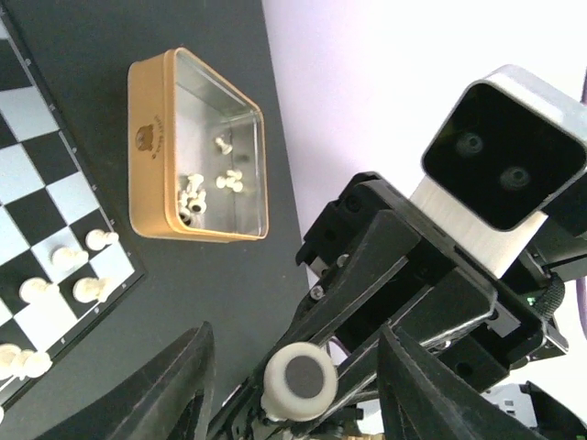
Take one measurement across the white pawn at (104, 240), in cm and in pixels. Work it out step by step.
True size ≈ 2.5 cm
Endpoints: (85, 240), (117, 240)
Size in the image = 117 − 85 = 32 px
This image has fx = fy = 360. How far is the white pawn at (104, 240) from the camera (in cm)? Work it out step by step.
Depth = focal length × true size ÷ size in the image = 360 × 2.5 ÷ 32 = 28.1 cm
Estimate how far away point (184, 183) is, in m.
0.414
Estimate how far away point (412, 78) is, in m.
0.674
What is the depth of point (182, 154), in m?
0.414
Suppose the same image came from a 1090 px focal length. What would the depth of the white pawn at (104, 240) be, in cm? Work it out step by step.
Depth = focal length × true size ÷ size in the image = 1090 × 2.5 ÷ 32 = 85.2 cm
